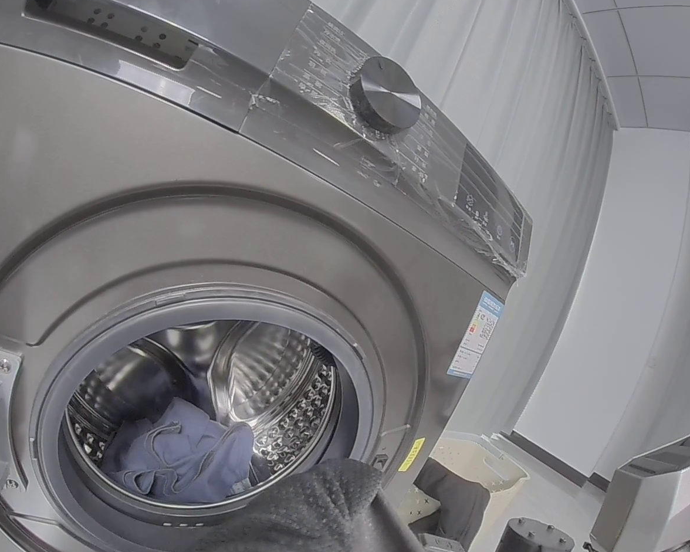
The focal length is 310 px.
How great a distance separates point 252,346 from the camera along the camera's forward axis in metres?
0.528

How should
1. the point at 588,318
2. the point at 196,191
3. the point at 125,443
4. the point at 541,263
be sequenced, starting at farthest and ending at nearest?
the point at 588,318, the point at 541,263, the point at 125,443, the point at 196,191

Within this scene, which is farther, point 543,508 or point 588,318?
point 588,318

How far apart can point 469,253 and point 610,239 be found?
258.1 cm

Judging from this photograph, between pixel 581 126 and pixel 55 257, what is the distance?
2.535 metres

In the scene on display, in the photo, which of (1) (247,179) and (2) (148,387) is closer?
(1) (247,179)

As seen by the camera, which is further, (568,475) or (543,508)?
(568,475)

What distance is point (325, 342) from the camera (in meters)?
0.247

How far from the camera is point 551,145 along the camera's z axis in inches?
57.35

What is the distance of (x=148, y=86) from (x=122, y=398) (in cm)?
53.0

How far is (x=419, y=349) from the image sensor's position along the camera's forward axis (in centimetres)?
31.8

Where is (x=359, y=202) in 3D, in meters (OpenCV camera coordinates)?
(0.011, -0.056, 0.231)

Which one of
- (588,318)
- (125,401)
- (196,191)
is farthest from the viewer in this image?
(588,318)

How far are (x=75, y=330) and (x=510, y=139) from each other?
157.4cm

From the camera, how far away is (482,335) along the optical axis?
0.373 metres

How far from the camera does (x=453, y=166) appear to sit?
0.276m

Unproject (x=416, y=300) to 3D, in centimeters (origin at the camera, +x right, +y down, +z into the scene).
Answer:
(7.0, 2.3, 29.2)

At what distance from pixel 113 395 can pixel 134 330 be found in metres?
0.424

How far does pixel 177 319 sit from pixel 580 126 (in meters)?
2.453

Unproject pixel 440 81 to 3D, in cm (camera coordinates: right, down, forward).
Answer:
(33.9, -69.7, 97.9)

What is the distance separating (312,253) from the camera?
0.767ft

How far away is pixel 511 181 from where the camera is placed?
1.309m

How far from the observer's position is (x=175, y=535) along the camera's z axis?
247 millimetres
